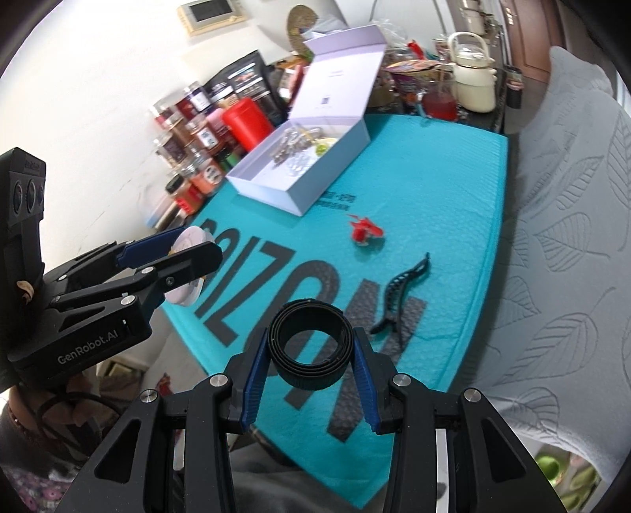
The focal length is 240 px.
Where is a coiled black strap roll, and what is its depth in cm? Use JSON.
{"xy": [299, 316], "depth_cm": 12.1}
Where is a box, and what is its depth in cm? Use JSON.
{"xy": [331, 98], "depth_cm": 43.3}
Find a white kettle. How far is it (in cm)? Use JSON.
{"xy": [478, 93], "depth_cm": 32.2}
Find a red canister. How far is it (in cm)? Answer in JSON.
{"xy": [246, 120], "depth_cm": 53.7}
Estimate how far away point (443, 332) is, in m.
0.218
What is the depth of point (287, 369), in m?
0.100
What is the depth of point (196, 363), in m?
0.708
